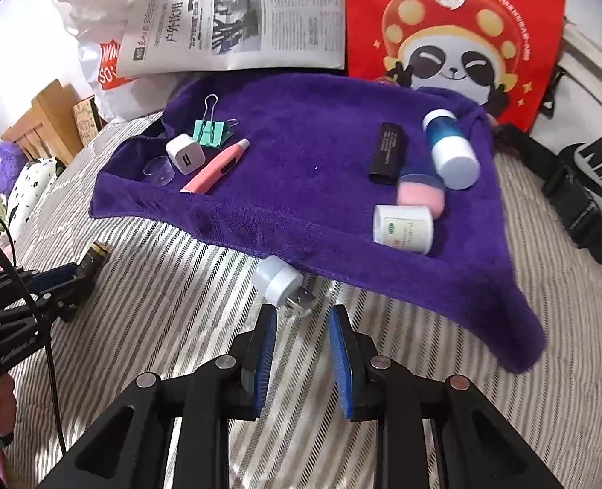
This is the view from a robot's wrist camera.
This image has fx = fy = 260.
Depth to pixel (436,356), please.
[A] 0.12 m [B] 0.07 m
A
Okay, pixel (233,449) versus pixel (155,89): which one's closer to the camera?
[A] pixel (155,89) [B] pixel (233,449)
B
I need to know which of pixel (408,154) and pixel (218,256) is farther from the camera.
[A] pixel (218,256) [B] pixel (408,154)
B
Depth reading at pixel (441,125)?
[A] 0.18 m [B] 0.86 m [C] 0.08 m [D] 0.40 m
A
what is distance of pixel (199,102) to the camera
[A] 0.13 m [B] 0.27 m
B
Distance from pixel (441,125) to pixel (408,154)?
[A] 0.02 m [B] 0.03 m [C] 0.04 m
C
